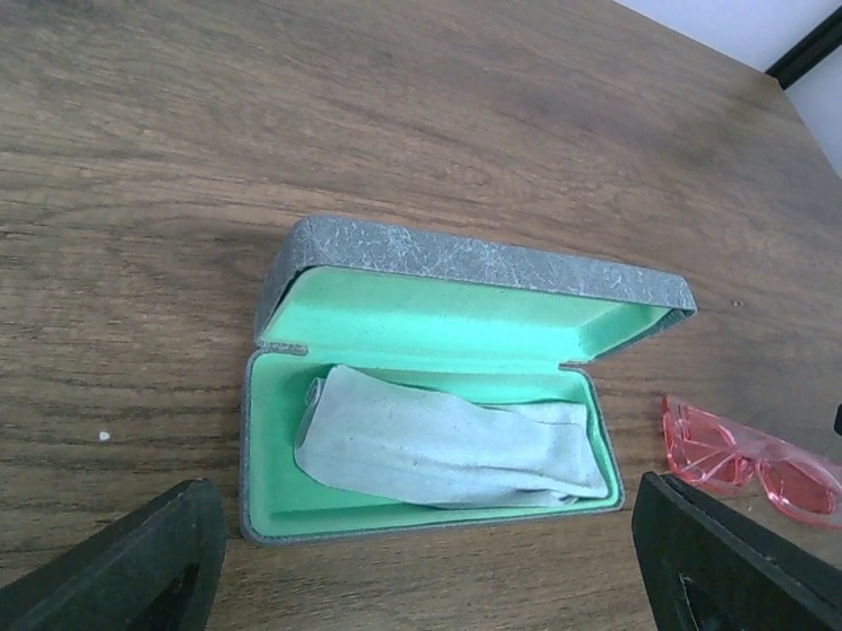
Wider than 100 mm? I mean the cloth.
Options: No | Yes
No
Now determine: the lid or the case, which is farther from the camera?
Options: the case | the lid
the case
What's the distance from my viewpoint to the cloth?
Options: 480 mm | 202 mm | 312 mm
202 mm
